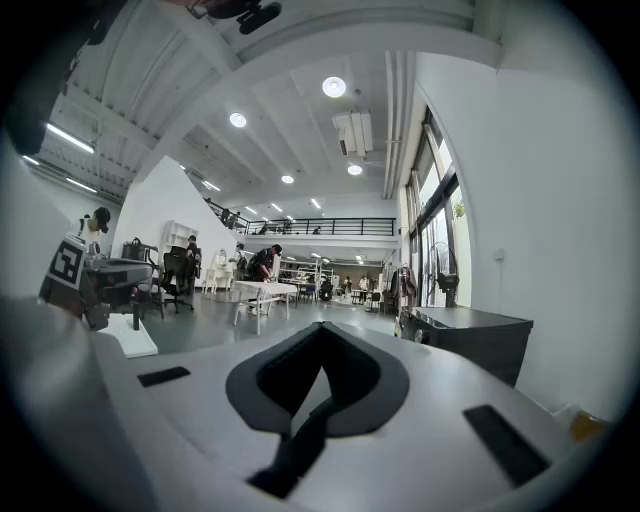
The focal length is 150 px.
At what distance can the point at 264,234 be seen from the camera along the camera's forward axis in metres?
6.700

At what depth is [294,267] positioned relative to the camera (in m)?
6.073

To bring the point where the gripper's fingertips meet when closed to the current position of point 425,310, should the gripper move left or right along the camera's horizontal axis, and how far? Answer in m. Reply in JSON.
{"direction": "right", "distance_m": 0.600}

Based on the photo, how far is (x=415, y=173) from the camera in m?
3.961

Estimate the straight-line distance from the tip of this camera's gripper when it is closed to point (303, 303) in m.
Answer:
5.028

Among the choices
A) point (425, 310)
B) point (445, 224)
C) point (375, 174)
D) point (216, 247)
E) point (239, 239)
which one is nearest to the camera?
point (425, 310)

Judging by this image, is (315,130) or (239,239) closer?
(315,130)

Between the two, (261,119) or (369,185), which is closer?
(261,119)

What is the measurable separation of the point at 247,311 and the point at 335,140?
218.46 inches

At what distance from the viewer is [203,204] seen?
14.296 ft

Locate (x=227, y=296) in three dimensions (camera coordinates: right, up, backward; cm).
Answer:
(-288.2, -143.1, -394.2)

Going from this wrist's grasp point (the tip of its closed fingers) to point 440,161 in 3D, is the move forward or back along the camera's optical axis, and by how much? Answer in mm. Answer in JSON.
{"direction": "forward", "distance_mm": 2107}

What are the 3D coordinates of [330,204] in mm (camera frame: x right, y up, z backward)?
(265, 1881, -6292)

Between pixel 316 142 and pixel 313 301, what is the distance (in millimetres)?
5564

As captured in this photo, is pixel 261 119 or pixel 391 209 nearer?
pixel 261 119

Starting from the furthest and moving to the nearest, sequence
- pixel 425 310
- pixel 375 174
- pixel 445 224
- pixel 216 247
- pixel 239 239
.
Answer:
pixel 239 239 → pixel 375 174 → pixel 216 247 → pixel 445 224 → pixel 425 310

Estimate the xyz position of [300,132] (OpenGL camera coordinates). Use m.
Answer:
(-0.769, 3.753, -4.155)

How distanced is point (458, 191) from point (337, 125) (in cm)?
375.1

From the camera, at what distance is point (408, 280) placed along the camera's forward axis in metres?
3.601

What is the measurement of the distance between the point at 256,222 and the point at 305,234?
2.583 metres

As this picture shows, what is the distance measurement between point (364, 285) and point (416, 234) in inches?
107.15

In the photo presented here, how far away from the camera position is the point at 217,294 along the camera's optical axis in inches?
154.10

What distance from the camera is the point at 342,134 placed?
12.907 feet

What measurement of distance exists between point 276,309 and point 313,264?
263.3 cm

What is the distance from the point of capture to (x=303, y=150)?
4.838m

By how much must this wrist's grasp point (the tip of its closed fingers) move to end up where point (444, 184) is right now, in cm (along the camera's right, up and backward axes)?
(203.9, 113.6, -193.8)

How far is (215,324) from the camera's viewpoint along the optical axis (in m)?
1.945
